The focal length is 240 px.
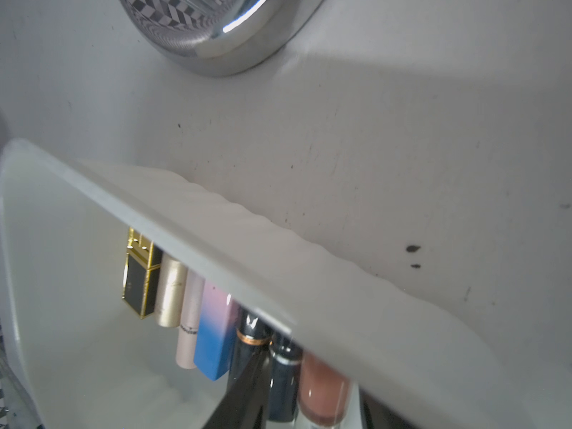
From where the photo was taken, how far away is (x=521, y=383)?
0.269ft

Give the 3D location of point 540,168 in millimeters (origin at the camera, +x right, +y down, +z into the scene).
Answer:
(85, -14, 75)

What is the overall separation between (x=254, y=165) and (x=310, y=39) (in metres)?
0.059

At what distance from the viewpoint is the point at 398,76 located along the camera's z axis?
0.308ft

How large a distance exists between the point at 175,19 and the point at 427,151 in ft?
0.422

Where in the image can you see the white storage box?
[197, 237]

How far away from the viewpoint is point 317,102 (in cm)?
11.1

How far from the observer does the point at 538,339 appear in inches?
3.10

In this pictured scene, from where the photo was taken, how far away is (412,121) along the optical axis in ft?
0.304

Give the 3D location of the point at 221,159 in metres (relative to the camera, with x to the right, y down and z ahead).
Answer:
(-0.036, -0.029, 0.141)

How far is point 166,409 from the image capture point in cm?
16.7

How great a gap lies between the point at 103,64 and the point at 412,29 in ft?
0.691

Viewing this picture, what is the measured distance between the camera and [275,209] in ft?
0.415

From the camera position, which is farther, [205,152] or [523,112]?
[205,152]

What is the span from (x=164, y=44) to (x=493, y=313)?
0.184 m

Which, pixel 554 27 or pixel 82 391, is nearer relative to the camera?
pixel 554 27

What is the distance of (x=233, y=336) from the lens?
0.131 metres

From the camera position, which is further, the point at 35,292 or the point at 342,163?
the point at 35,292

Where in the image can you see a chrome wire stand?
(219, 45)

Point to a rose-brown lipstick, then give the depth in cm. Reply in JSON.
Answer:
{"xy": [321, 389], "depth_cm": 9.7}
